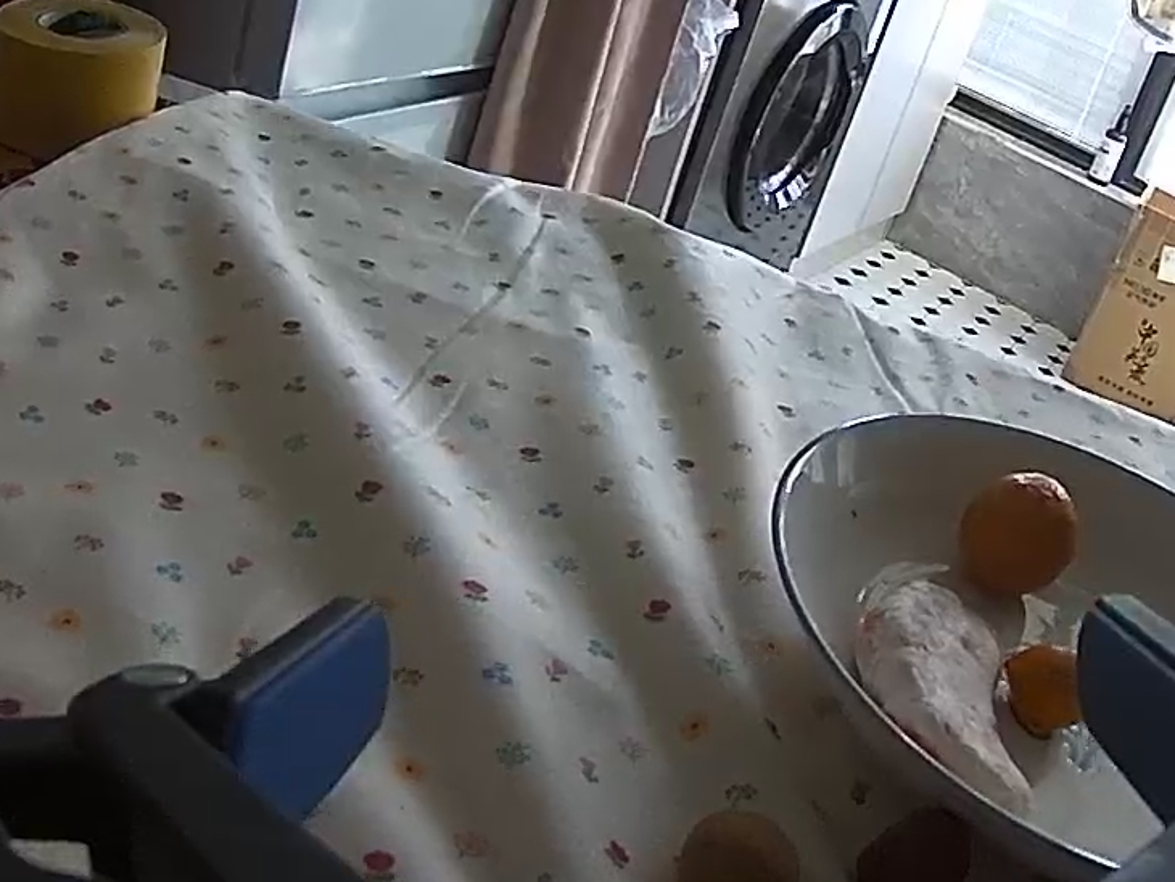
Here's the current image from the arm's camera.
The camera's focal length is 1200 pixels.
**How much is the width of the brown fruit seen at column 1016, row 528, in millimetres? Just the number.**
38

